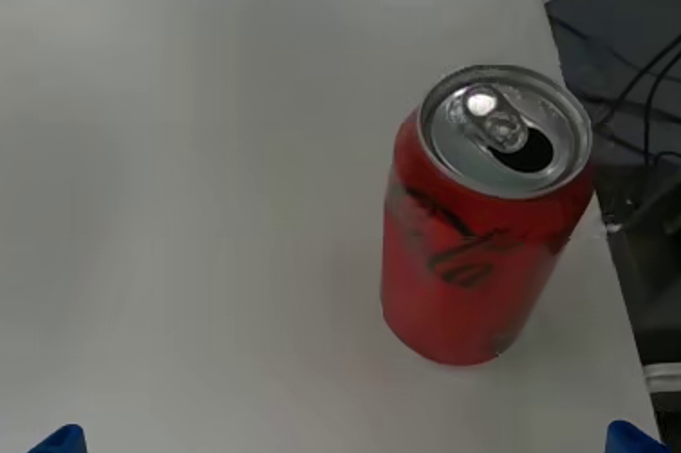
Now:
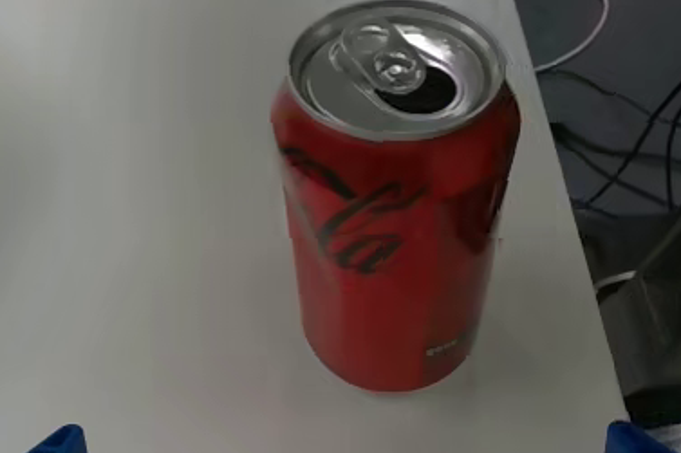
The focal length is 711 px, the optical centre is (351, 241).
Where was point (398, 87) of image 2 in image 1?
[506, 147]
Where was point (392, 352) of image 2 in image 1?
[468, 340]
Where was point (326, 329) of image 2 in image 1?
[411, 319]
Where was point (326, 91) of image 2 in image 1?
[447, 148]
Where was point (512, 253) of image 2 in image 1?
hidden
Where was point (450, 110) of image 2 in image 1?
[548, 171]
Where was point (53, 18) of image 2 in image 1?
[107, 3]
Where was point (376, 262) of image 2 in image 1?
[476, 279]
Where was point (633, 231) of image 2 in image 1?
[611, 180]
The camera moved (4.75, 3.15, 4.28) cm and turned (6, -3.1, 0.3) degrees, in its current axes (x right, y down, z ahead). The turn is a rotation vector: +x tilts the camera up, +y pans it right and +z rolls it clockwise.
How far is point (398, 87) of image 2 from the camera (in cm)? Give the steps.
Match in image 1: (506, 147)
Lens distortion: small
Without the rotation = (506, 147) rotated by (-6, 3.1, -0.3) degrees = (545, 220)
Parallax in x = 545 - 398 = 147 px
Pixels from centre = 545 - 351 = 194 px
Depth = (focal length × move right - pixels from centre × move ahead) / parallax = (711 × 4.75 - 194 × 4.28) / 147 = (3377.25 - 830.32) / 147 = 2546.93 / 147 = 17.3 cm
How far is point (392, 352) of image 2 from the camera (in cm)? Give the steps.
Match in image 1: (468, 340)
Lens distortion: small
Without the rotation = (468, 340) rotated by (-6, 3.1, -0.3) degrees = (512, 418)
Parallax in x = 512 - 392 = 120 px
Pixels from centre = 512 - 351 = 161 px
Depth = (focal length × move right - pixels from centre × move ahead) / parallax = (711 × 4.75 - 161 × 4.28) / 120 = (3377.25 - 689.08) / 120 = 2688.17 / 120 = 22.4 cm
